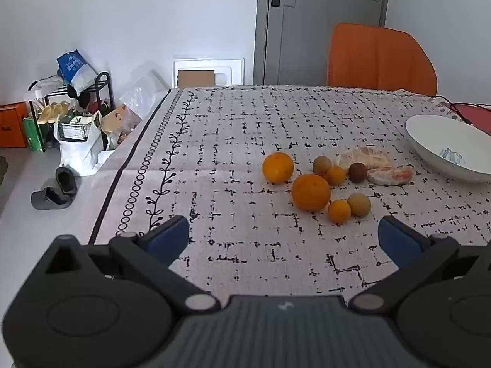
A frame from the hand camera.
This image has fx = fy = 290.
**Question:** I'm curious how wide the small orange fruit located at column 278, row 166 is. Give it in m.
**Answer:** 0.04m

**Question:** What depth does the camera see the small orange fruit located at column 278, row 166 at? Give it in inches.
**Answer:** 13in

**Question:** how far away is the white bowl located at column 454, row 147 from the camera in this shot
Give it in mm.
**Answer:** 465mm

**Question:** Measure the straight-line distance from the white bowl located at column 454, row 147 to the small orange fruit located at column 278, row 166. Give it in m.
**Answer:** 0.34m

